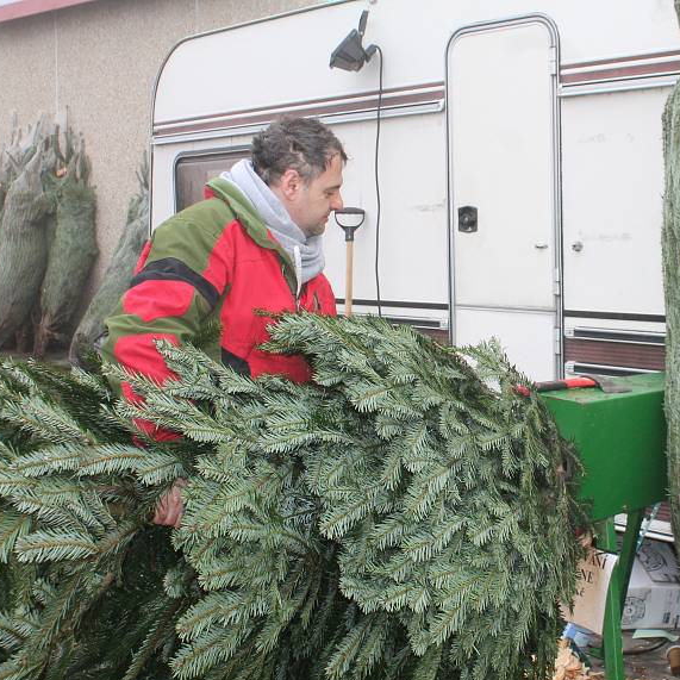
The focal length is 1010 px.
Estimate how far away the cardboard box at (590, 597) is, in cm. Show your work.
Edge pixels: (601, 550), (581, 628)
Real size ≈ 23.1 cm
Apparent size = √((601 - 581)² + (628 - 550)²) = 81 px
Depth = focal length × real size / apparent size = 1010 × 23.1 / 81 = 288.0 cm
